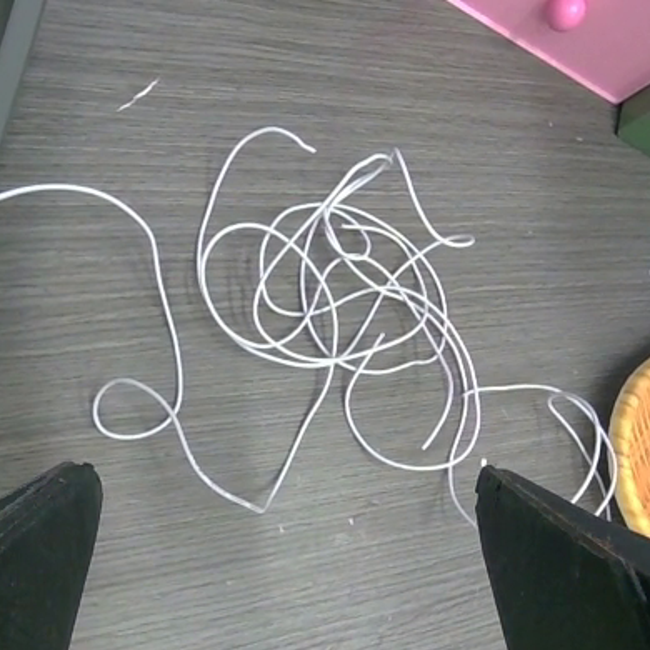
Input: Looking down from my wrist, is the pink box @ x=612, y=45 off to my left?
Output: No
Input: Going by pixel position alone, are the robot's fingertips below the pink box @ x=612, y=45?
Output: Yes.
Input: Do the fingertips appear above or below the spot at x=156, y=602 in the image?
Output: The fingertips appear above the spot at x=156, y=602 in the image.
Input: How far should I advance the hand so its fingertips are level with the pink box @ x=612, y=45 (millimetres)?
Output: Still 297 millimetres.
